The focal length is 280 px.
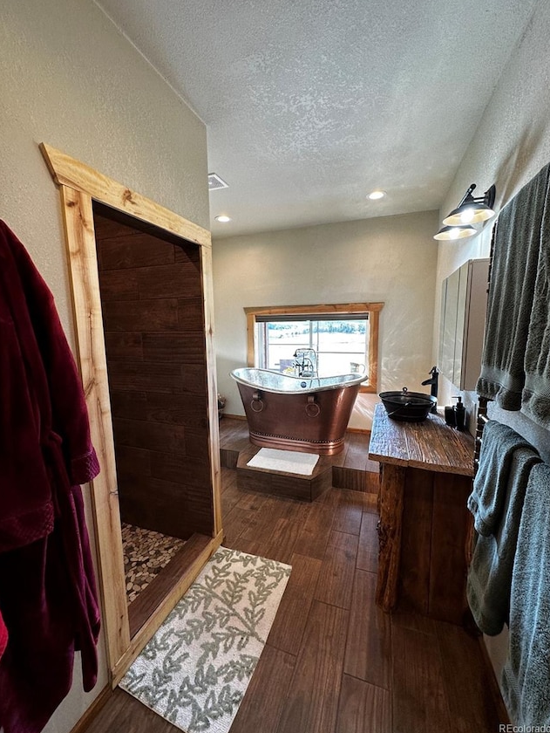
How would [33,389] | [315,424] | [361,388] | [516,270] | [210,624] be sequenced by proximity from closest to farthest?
[33,389] < [516,270] < [210,624] < [315,424] < [361,388]

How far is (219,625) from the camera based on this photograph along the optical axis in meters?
1.47

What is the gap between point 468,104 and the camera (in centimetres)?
154

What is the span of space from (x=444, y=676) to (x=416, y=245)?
348cm

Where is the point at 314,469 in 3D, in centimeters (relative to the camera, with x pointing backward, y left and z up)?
(-266, -38, -98)

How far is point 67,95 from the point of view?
931mm

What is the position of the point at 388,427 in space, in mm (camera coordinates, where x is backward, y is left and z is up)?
(-1821, -744, -396)

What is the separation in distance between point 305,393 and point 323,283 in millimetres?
1565

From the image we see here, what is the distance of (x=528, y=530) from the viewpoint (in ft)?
2.37

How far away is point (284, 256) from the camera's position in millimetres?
3676

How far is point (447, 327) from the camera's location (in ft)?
6.37

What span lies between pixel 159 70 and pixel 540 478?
2.17 metres

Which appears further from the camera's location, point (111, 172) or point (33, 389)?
point (111, 172)

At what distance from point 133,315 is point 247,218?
2.03 metres

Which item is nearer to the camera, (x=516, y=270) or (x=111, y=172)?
(x=516, y=270)

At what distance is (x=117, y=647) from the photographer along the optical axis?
3.94 ft

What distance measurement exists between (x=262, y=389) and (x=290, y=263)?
1767mm

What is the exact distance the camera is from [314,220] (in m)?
3.33

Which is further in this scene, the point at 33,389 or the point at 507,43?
the point at 507,43

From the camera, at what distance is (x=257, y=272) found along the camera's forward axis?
3.82 meters

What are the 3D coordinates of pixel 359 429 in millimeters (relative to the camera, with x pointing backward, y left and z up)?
(-3615, -1102, -821)

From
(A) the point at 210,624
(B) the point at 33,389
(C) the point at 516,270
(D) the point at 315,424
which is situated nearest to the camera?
(B) the point at 33,389

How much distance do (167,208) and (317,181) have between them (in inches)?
62.3
